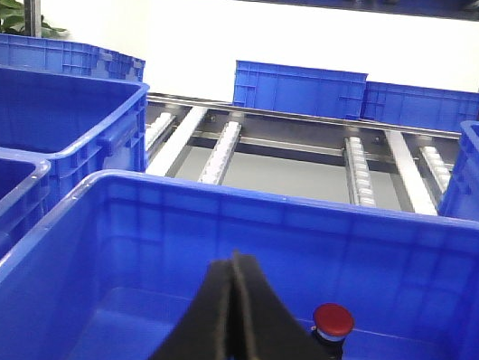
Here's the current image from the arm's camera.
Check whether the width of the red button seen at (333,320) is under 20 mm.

no

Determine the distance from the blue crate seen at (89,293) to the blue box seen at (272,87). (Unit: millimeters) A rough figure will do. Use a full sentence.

Measured point to point, the blue crate seen at (89,293) and the blue box seen at (272,87) are 1115 mm apart.

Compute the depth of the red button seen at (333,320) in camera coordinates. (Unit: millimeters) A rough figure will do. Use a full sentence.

The distance from the camera to the red button seen at (333,320) is 435 mm.

